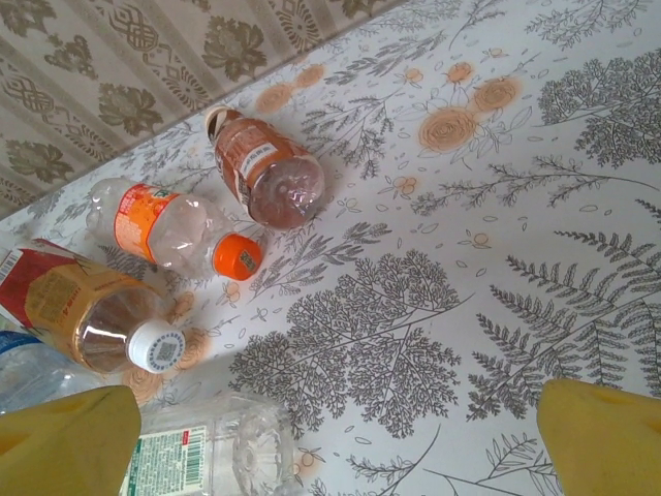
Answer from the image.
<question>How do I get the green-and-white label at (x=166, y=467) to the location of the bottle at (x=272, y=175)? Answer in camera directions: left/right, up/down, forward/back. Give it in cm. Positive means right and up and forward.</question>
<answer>[3.8, 14.5, 6.9]</answer>
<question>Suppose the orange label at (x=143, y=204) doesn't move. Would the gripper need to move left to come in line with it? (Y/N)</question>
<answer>Y</answer>
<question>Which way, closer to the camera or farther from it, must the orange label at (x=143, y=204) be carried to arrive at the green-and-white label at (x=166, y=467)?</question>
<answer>closer</answer>
